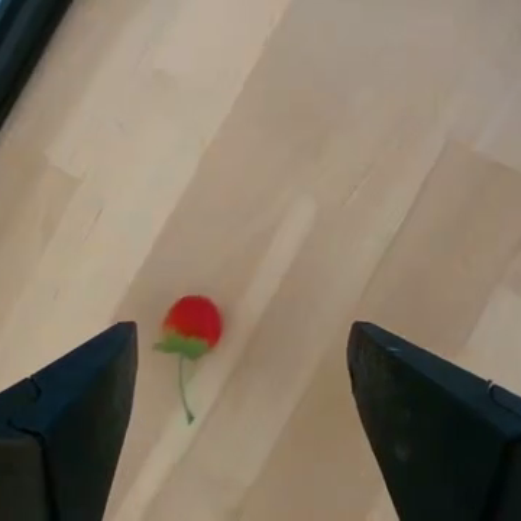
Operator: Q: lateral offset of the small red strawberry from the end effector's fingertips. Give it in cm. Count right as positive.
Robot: -1.5
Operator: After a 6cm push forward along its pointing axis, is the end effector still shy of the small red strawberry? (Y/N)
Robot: Y
